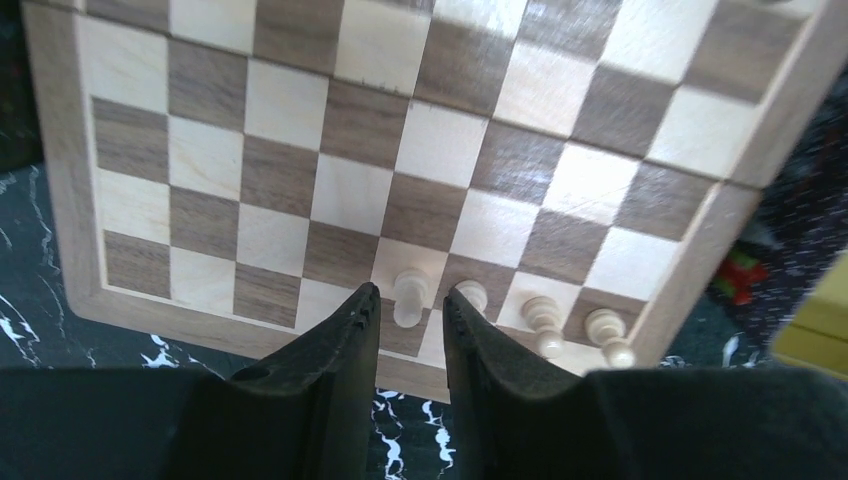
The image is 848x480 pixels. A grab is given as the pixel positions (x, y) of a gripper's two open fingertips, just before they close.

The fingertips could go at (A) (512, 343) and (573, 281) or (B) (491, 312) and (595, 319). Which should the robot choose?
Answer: A

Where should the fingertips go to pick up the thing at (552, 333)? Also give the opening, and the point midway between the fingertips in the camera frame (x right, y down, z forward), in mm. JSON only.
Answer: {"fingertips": [[521, 342], [575, 290]], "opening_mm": 35, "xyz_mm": [59, 33, 193]}

